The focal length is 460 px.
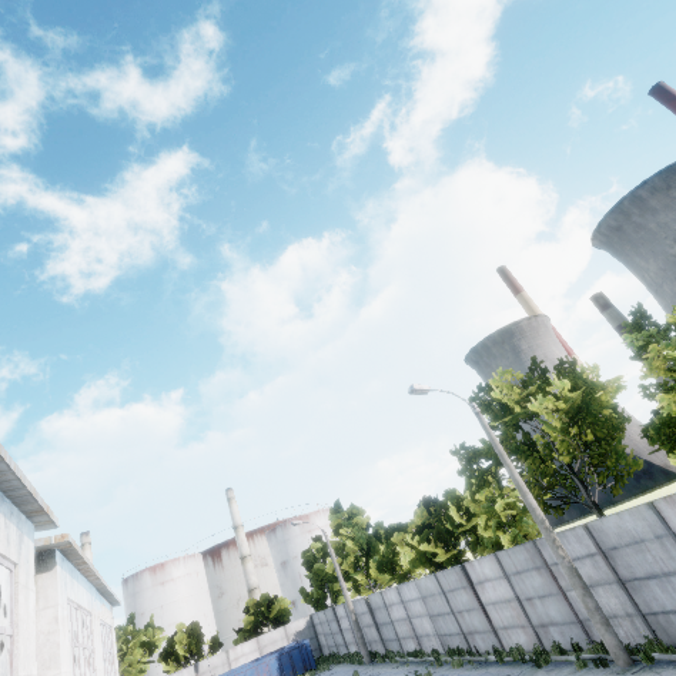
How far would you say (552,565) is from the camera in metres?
19.7

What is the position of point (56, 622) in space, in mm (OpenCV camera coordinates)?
(-6934, 6856, 11158)

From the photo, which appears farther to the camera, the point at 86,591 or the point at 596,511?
the point at 596,511

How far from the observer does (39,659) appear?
10.7 meters

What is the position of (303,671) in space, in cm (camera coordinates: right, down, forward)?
(-337, 2769, 4125)

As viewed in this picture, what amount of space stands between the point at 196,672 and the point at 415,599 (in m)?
27.4

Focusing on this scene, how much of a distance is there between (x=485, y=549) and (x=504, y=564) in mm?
7810

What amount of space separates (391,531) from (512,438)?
1534cm

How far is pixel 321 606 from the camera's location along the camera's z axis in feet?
165

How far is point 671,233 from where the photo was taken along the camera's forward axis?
83.8 meters

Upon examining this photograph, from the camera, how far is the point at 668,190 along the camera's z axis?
275 ft

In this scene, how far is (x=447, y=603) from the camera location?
2673 cm

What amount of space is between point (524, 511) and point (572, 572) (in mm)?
6009

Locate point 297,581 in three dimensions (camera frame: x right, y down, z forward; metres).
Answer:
(-7.54, 39.94, 80.12)

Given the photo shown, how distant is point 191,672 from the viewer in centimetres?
4413

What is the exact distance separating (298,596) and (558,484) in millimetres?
66690

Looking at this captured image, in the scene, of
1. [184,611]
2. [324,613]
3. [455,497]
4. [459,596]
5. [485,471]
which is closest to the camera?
[485,471]

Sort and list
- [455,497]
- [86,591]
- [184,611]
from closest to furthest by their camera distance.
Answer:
[86,591]
[455,497]
[184,611]

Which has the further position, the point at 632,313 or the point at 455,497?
the point at 455,497

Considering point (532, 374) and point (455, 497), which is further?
point (455, 497)

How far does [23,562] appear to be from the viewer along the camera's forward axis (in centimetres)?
868

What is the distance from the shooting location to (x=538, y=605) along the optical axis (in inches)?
821

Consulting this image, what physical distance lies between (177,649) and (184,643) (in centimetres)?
286
